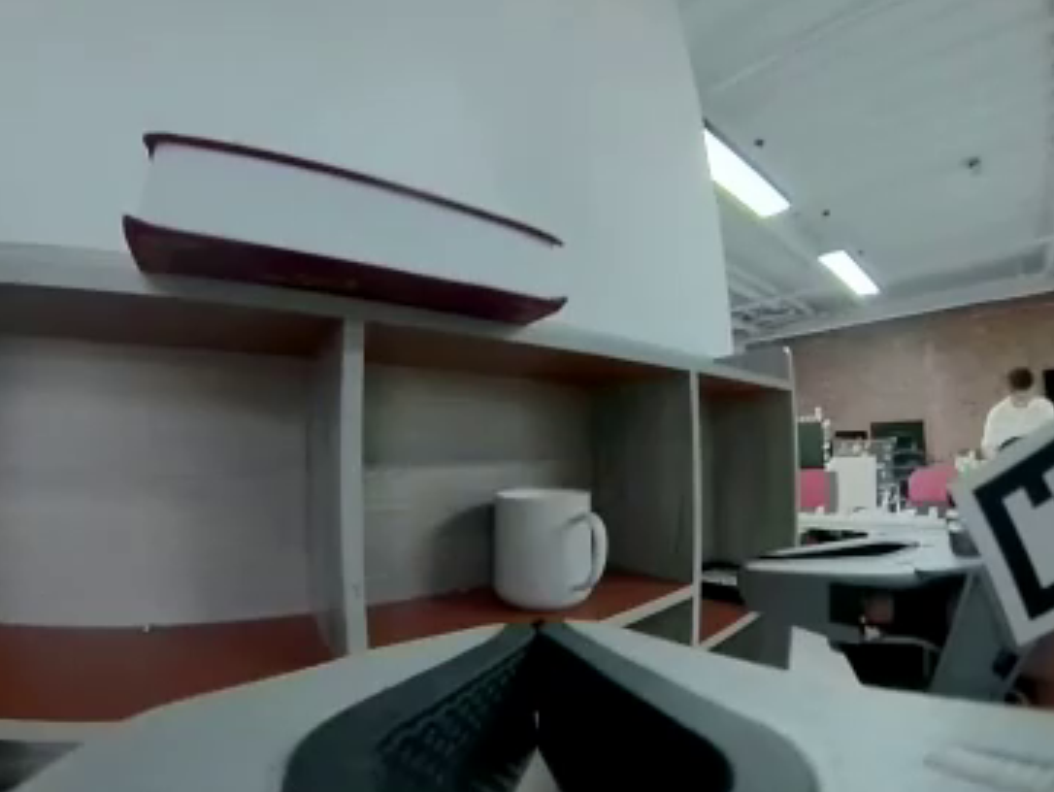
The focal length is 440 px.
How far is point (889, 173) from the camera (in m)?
2.296
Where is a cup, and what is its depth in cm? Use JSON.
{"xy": [545, 545], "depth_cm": 33.2}
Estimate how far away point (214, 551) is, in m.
0.265
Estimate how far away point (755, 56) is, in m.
1.610
